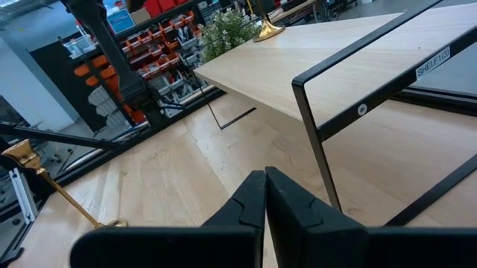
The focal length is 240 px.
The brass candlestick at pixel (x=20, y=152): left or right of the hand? left
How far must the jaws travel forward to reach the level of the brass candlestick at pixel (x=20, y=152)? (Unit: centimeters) 17.8
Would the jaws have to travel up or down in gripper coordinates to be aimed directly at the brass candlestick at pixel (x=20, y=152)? down
